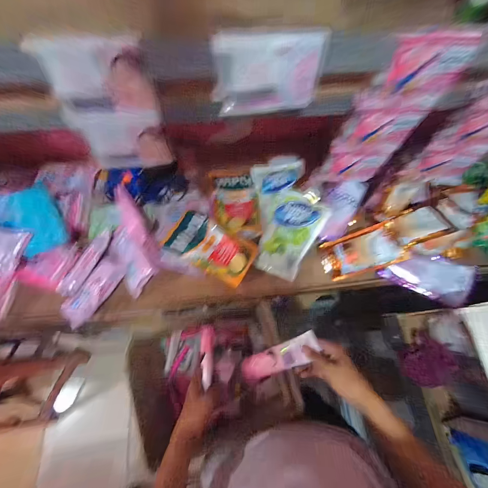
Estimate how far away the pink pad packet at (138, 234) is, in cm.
60.3
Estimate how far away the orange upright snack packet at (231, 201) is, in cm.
70.8
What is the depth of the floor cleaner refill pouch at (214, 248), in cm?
62.5
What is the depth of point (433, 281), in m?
0.594
